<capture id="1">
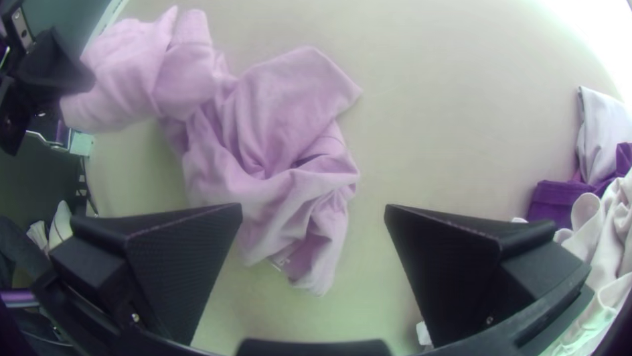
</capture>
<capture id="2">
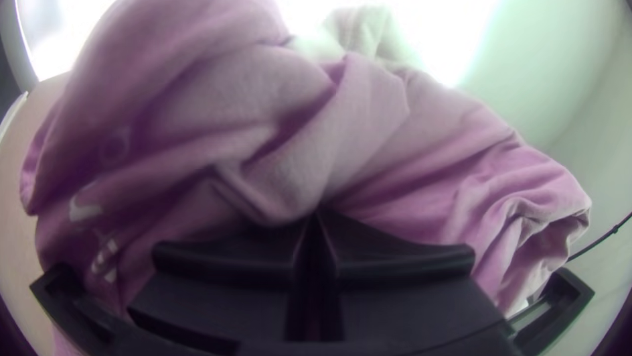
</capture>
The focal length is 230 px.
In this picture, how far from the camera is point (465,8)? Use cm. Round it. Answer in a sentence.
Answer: In this image, the depth of point (465,8) is roughly 36 cm.
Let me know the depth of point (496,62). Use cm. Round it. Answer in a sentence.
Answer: The distance from the camera to point (496,62) comes out to 45 cm.
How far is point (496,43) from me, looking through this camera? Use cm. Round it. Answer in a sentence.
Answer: The depth at point (496,43) is 40 cm.
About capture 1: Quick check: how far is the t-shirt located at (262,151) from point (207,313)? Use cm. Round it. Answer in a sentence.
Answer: Taking depth into account, the t-shirt located at (262,151) and point (207,313) are 23 cm apart.
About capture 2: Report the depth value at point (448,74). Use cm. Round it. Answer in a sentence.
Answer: From the lens, point (448,74) is about 55 cm away.
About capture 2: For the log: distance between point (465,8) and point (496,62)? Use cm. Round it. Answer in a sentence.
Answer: Measured point to point, point (465,8) and point (496,62) are 20 cm apart.
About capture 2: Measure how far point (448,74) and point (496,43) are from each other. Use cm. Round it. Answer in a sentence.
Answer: A string stretched from point (448,74) to point (496,43) would measure 19 cm.
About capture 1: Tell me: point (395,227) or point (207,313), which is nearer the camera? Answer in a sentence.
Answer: Weighing point (395,227) against point (207,313) for camera distance, the nearer is point (395,227).
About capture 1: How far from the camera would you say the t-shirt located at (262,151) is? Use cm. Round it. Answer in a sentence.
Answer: As far as I can tell, the t-shirt located at (262,151) is 19 cm from the camera.
